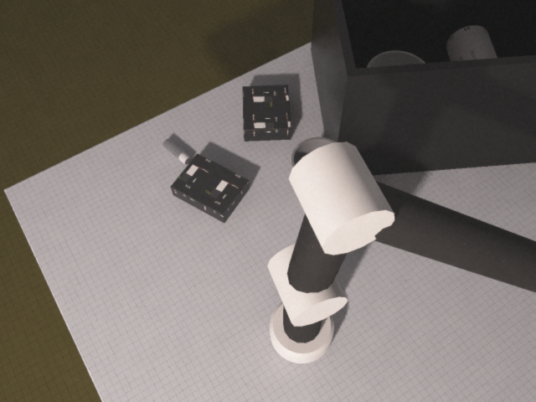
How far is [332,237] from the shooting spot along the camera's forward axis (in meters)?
0.417

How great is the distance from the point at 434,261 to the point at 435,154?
0.153 m

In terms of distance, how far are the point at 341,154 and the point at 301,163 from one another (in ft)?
0.101

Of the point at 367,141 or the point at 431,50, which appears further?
the point at 431,50

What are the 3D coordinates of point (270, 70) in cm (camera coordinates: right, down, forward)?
(0.3, -21.7, 94.8)

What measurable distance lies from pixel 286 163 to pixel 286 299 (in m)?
0.336

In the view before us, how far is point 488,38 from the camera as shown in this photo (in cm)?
89.3

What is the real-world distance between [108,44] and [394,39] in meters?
1.352

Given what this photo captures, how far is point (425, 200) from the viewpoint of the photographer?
0.466 meters

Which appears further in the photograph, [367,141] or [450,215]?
[367,141]

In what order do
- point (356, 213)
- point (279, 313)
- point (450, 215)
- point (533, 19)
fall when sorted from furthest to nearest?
1. point (533, 19)
2. point (279, 313)
3. point (450, 215)
4. point (356, 213)

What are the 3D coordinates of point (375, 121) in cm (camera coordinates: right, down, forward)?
(13.8, -10.1, 72.9)

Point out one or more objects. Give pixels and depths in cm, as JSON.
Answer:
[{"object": "battery", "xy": [177, 152], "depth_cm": 85.2}]

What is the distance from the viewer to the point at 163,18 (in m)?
2.082

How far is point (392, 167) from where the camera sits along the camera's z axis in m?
0.827

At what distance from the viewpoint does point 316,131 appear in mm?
885

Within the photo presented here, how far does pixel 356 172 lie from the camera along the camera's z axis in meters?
0.424

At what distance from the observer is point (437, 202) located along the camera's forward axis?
0.818m
